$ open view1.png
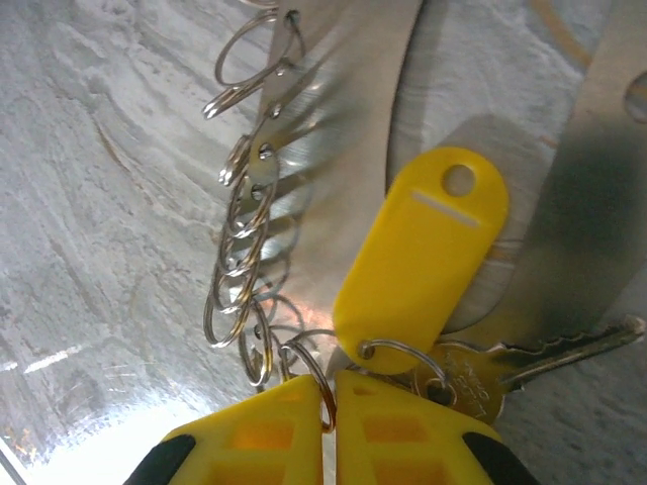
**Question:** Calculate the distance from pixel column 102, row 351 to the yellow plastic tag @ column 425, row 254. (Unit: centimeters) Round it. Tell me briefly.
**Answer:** I'd say 14 centimeters.

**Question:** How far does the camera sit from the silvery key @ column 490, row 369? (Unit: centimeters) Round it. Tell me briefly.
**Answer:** 8 centimeters, roughly.

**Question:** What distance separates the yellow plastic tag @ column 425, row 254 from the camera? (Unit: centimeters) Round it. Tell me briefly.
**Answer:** Roughly 8 centimeters from the viewpoint.

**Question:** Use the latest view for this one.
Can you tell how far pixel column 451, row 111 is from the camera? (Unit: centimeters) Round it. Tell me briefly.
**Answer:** 8 centimeters, roughly.

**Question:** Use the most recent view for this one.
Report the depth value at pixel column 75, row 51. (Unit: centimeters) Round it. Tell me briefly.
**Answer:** Its depth is about 14 centimeters.

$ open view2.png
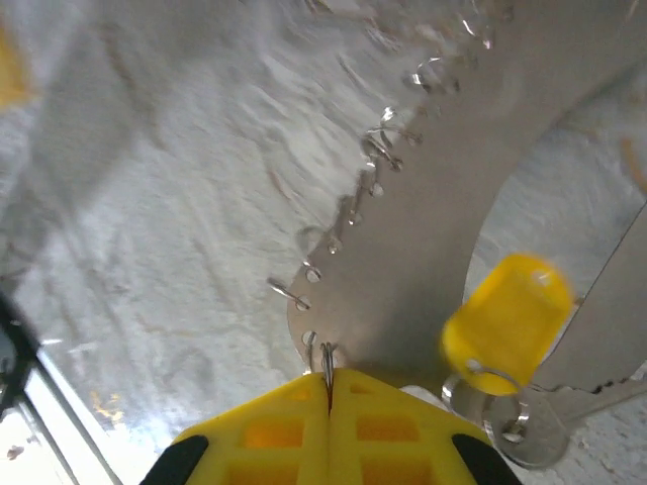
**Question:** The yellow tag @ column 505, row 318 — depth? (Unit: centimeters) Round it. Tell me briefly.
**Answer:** About 12 centimeters from the camera.

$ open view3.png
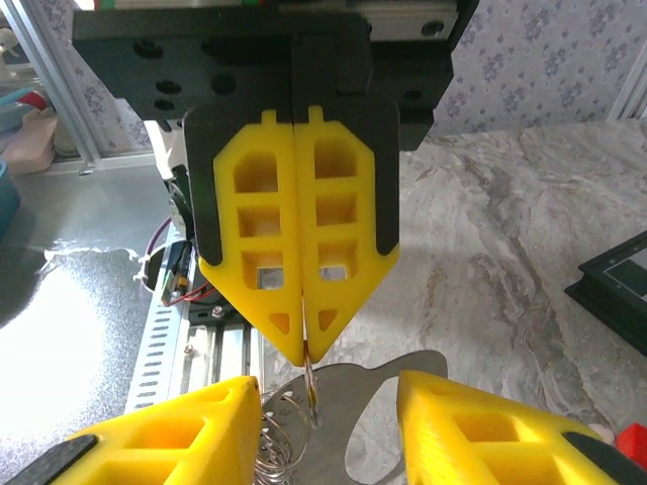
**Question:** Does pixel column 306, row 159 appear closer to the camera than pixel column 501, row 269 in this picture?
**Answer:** Yes

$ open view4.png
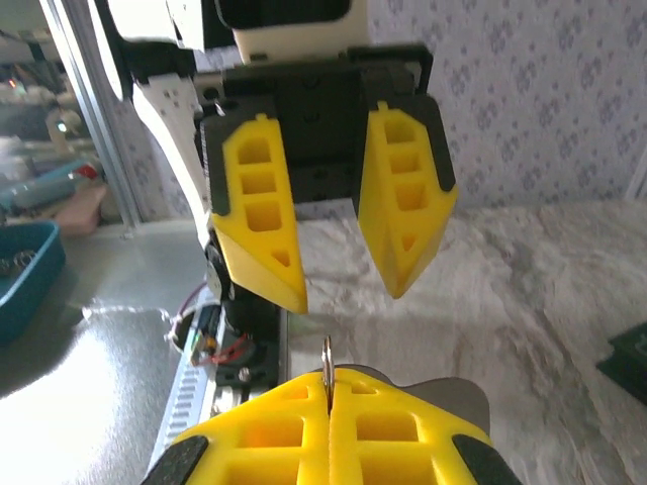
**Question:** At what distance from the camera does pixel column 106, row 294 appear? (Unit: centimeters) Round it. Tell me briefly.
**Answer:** About 58 centimeters.

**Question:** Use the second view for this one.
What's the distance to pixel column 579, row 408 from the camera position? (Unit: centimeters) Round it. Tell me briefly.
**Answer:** The depth is 11 centimeters.

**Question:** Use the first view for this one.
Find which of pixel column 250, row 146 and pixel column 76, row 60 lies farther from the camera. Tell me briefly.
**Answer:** Farther: pixel column 76, row 60

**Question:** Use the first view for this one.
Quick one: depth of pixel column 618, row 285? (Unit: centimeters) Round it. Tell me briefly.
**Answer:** That's 7 centimeters.

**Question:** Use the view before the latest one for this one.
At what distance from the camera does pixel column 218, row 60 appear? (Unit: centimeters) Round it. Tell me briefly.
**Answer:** I'd estimate 10 centimeters.

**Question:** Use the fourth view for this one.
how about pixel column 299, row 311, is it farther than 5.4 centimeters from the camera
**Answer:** Yes

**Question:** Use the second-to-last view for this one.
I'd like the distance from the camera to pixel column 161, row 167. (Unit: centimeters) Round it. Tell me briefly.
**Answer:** That's 40 centimeters.

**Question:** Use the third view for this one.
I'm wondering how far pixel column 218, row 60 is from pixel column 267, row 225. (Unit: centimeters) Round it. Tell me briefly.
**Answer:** It's about 4 centimeters.

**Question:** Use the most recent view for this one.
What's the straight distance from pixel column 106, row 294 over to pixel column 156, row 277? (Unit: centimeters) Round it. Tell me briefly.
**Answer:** Around 7 centimeters, point to point.

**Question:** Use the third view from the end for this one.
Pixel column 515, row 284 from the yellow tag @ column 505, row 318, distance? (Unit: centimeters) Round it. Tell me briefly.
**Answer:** Roughly 1 centimeter in a straight line.

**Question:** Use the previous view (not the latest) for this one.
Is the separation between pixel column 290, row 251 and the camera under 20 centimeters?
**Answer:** Yes

